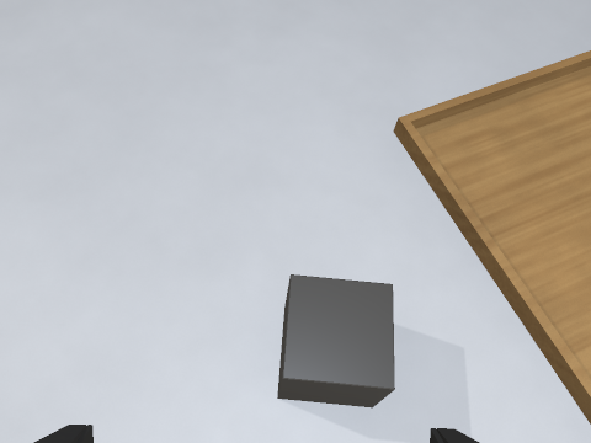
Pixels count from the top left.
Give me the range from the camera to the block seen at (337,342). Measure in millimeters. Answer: 252
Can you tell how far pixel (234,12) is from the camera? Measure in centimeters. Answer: 42.1
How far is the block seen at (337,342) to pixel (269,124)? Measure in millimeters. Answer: 176
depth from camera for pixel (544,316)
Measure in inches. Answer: 12.0
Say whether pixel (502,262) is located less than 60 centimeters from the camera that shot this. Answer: Yes.
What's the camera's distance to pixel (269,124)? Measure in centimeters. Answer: 37.2
